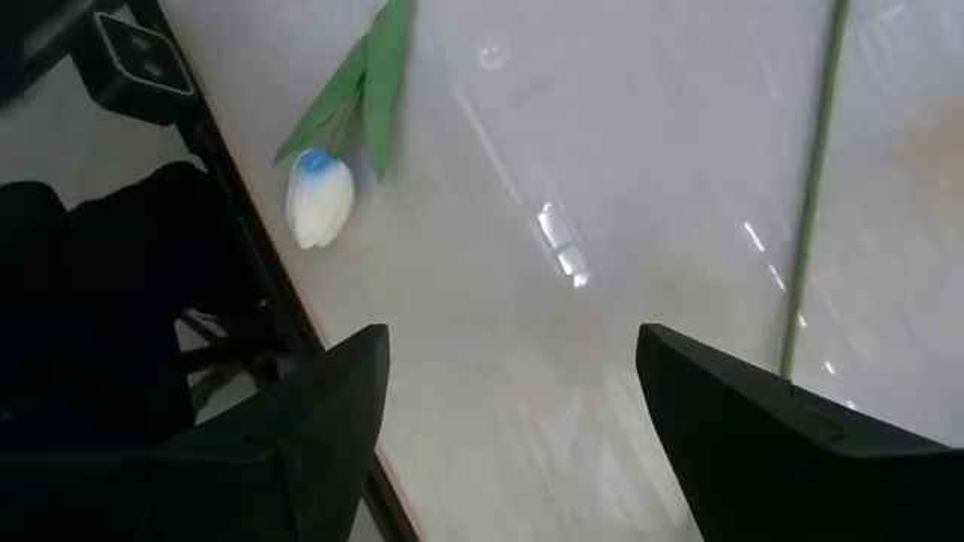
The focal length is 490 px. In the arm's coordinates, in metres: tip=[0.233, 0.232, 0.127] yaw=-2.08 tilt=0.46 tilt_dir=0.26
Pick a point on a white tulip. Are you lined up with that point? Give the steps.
White tulip: pixel (320, 197)
Spot straight below the gripper: (593, 296)
Offset right in the picture: about -0.132 m
Offset up in the picture: about 0.048 m
Picture right, in the arm's axes = (cos(yaw), sin(yaw)) = (cos(-2.08), sin(-2.08)) = (-0.487, -0.873)
Picture up, in the arm's axes = (-sin(yaw), cos(yaw)) = (0.873, -0.487)
Move = offset right * picture right + offset up * picture up = -0.132 * (-0.487, -0.873) + 0.048 * (0.873, -0.487) = (0.106, 0.092) m
Goal = tip + move = (0.233, 0.232) + (0.106, 0.092) = (0.339, 0.324) m
Length of the move = sqrt(0.106^2 + 0.092^2) = 0.140 m
Lined up (within 0.02 m)? 0.140 >= 0.02, so no
